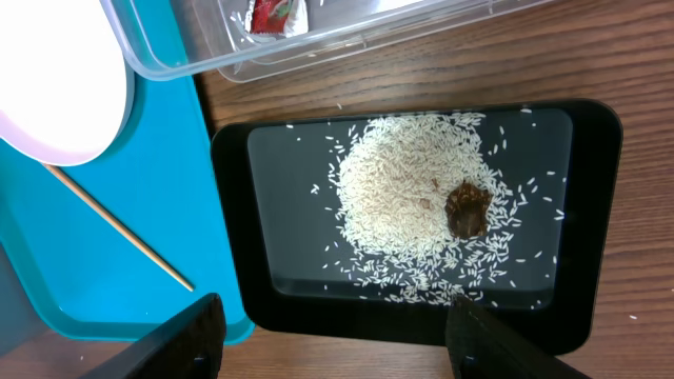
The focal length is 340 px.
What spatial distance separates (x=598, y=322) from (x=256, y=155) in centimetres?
31.4

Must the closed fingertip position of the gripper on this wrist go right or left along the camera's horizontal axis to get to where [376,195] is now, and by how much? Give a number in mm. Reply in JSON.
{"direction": "right", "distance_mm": 35}

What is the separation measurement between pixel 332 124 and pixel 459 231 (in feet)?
0.41

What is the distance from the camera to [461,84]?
0.24 m

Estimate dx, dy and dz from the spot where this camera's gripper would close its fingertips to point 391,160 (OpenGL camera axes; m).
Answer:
(0.045, 0.056, -0.172)

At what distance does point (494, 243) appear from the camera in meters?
0.27

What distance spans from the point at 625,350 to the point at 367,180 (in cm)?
25.2

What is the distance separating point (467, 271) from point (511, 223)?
5.4 centimetres

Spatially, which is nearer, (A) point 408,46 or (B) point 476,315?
(B) point 476,315

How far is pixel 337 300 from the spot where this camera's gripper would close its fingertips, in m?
0.24

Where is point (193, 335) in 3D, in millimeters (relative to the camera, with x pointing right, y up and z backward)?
(-31, -33, -75)

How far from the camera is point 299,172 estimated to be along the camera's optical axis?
290mm

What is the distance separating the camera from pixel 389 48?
245mm

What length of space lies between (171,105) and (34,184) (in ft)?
0.68

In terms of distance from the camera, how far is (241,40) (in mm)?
259

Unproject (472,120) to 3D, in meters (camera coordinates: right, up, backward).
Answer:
(0.099, 0.048, -0.245)

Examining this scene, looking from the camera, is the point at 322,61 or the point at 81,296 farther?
the point at 81,296

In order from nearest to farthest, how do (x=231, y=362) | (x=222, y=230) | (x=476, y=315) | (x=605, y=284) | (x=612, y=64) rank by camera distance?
1. (x=476, y=315)
2. (x=612, y=64)
3. (x=605, y=284)
4. (x=222, y=230)
5. (x=231, y=362)

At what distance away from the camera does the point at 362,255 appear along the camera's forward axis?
0.30 m

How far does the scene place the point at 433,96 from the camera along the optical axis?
0.25 meters

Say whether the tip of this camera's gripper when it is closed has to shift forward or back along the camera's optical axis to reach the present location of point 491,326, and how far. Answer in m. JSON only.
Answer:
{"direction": "back", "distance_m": 0.022}

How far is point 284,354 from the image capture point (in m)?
0.37

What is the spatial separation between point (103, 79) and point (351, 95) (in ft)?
0.73

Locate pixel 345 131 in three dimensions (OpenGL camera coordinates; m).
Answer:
(0.009, 0.045, -0.269)

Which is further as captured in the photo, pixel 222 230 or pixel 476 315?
pixel 222 230

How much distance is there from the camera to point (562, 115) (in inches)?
9.12

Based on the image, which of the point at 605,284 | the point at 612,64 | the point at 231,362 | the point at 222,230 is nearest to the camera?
the point at 612,64
